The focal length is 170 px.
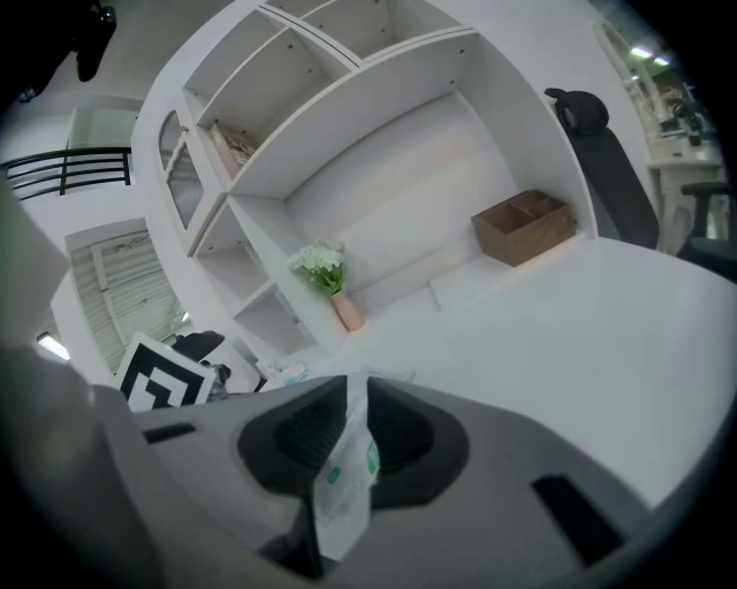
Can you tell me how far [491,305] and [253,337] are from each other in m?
0.653

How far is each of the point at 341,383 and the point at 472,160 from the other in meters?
0.611

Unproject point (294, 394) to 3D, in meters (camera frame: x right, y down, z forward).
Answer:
(-0.034, 0.051, 0.077)

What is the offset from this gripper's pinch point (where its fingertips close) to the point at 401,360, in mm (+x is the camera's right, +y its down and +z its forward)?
(77, 66, 181)

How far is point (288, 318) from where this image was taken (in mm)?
680

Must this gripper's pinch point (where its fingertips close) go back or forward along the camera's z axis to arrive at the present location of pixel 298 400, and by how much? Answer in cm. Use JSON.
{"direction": "back", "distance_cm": 3.6}

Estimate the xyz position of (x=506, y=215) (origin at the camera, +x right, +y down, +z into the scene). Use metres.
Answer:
(0.362, -0.194, 0.337)

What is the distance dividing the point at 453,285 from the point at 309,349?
0.475 m

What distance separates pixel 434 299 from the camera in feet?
1.342

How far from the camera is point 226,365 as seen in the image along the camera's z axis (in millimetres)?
663

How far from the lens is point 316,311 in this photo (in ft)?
1.483

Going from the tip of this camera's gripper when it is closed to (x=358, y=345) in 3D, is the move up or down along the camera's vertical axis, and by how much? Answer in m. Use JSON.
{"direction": "down", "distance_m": 0.079}

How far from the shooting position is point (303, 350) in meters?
0.569

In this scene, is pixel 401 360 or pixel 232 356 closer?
pixel 401 360

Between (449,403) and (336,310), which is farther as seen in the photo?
(336,310)

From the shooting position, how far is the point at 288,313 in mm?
689

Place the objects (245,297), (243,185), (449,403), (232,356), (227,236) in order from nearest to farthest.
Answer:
(449,403) → (243,185) → (227,236) → (245,297) → (232,356)

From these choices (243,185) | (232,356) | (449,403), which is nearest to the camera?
(449,403)

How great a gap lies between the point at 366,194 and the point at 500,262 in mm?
412

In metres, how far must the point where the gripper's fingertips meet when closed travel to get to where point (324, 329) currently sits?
0.356

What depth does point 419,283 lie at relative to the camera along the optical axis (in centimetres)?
52.8

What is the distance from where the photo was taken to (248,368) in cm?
77.7

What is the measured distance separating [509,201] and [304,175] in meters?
0.585

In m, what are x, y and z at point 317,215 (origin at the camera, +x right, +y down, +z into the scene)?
(-0.147, -0.260, 0.543)

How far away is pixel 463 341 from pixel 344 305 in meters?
0.336

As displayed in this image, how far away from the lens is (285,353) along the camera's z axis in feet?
1.934

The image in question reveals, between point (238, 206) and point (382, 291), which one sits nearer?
point (238, 206)
